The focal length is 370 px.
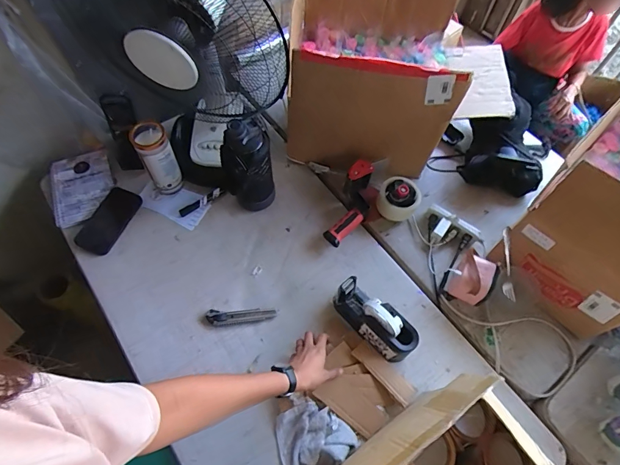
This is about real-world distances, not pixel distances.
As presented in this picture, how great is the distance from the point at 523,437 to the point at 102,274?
0.863m

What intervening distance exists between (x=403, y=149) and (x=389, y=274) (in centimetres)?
31.9

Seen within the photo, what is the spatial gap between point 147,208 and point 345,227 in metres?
0.508

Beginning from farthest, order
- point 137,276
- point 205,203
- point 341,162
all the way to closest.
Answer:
point 341,162
point 205,203
point 137,276

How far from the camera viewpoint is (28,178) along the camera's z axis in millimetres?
1032

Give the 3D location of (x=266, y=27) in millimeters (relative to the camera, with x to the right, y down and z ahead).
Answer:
(-123, -589, 1069)

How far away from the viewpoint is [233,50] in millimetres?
1118

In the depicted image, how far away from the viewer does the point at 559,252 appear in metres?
0.744

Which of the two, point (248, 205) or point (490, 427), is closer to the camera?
point (490, 427)

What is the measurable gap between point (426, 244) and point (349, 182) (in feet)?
0.820

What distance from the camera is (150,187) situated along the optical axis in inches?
37.91

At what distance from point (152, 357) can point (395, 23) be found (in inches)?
39.98

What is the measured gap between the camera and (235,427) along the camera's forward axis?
0.729m

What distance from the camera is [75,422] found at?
28.1 cm

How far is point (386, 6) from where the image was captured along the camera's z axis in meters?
0.962

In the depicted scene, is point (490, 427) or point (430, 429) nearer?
point (430, 429)

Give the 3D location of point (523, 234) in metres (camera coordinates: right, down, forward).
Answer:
(0.441, 0.004, 0.769)

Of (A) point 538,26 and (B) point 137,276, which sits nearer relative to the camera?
(B) point 137,276

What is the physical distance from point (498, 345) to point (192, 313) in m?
0.676

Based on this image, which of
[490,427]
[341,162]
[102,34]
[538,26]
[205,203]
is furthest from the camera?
[538,26]

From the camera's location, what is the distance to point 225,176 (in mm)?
958

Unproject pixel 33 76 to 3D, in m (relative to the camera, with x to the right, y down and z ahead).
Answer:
(-0.613, -0.346, 0.826)

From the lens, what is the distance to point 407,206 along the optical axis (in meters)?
0.910
